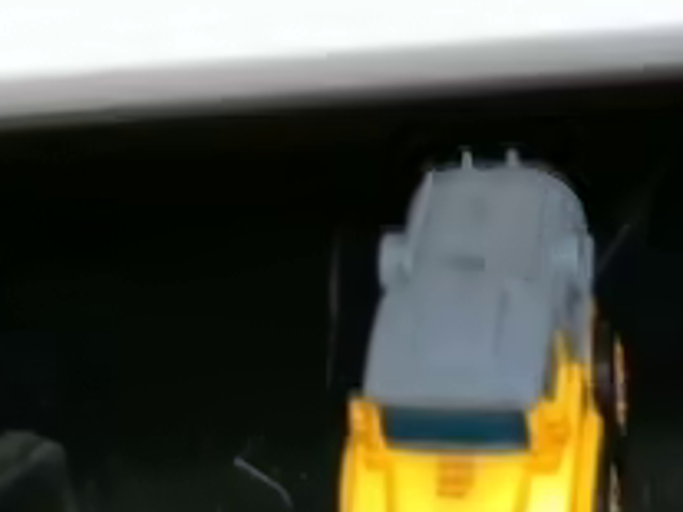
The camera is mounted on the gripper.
Prompt: So how far away from us is pixel 311,133 in this picture? Answer in mm. Answer in JSON.
Response: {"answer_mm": 450}

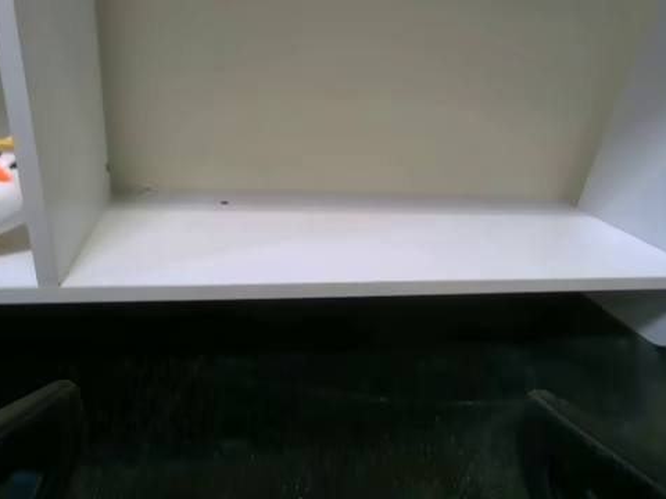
Prompt: So how far away from us is pixel 630,198 in this picture? Answer in mm. Answer in JSON.
Response: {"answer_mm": 498}

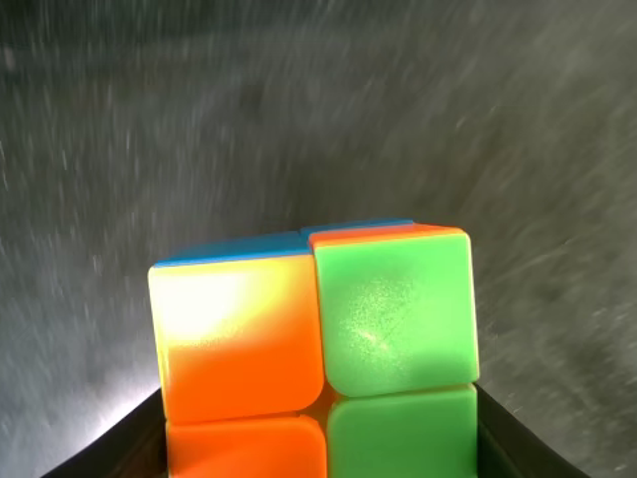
Prompt: So how far away from us is pixel 589,412 in this picture? Answer in mm. Answer in JSON.
Response: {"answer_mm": 180}

